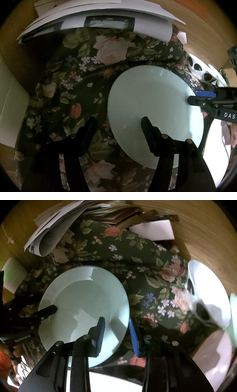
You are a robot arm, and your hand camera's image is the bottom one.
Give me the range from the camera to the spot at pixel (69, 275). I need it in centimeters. 14.7 centimeters from the camera.
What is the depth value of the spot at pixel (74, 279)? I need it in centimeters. The camera is 15.5 centimeters from the spot at pixel (74, 279).
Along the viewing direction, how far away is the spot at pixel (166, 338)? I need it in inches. Approximately 4.4 inches.
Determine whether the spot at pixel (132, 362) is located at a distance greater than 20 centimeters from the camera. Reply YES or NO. NO.
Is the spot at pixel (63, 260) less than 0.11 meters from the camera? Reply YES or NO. NO.
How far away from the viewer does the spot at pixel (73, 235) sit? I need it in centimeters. I'd say 10.8 centimeters.
